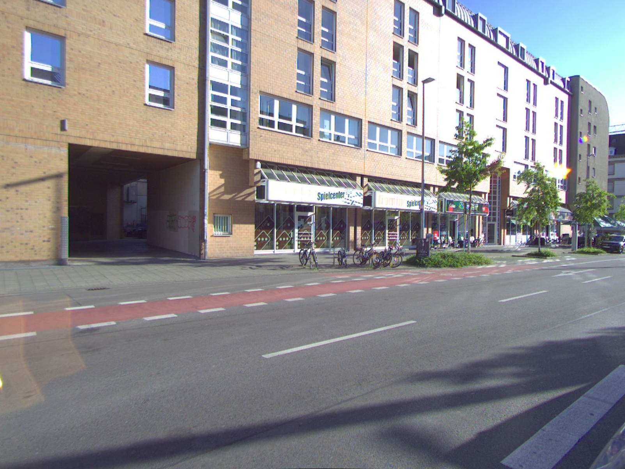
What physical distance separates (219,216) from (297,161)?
16.3 feet

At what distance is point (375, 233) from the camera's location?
85.1ft

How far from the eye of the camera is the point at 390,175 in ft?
83.2

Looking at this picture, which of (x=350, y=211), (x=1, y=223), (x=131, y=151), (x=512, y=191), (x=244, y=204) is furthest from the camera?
(x=512, y=191)

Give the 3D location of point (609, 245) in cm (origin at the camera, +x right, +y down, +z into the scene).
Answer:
(2655, 98, 3375)

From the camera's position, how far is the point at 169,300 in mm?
8680

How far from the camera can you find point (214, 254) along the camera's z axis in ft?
61.3

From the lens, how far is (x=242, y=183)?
19.5 metres

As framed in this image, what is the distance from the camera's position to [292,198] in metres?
20.0

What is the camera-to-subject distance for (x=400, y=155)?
1019 inches

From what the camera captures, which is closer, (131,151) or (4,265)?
(4,265)

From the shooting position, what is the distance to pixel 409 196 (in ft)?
84.6

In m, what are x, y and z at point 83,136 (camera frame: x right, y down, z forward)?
(-8.49, -3.51, 14.65)

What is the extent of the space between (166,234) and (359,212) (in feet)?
37.6

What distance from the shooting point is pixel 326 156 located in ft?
71.9

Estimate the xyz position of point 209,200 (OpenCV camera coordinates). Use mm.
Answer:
(-4814, -1540, 18462)

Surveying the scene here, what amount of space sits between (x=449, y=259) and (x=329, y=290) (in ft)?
33.8

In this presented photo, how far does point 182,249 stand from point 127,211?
20.7 metres

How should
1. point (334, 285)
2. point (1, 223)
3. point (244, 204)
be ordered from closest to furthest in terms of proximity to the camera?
point (334, 285)
point (1, 223)
point (244, 204)

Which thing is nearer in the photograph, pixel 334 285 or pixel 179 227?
pixel 334 285

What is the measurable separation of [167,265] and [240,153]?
6.89 meters

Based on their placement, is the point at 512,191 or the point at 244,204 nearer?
the point at 244,204

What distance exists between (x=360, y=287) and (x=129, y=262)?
31.7ft
